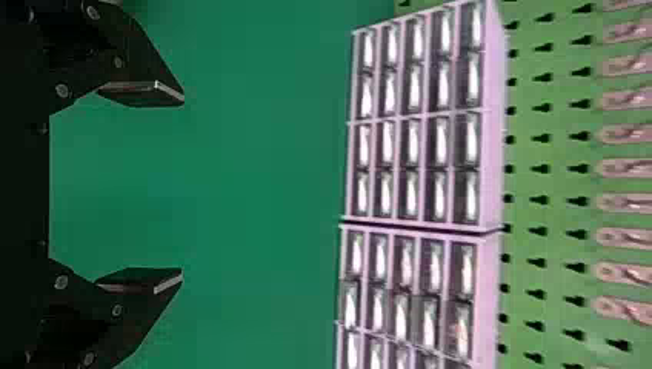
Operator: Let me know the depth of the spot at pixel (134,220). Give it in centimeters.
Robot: The spot at pixel (134,220) sits about 29cm away.
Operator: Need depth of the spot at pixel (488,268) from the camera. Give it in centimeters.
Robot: 47cm or so.
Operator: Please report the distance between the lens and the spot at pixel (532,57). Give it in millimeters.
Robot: That's 538mm.
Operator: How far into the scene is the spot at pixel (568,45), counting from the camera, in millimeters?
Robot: That's 511mm.
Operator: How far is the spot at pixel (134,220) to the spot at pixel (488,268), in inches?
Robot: Around 17in.
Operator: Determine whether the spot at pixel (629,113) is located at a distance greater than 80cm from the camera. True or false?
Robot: False
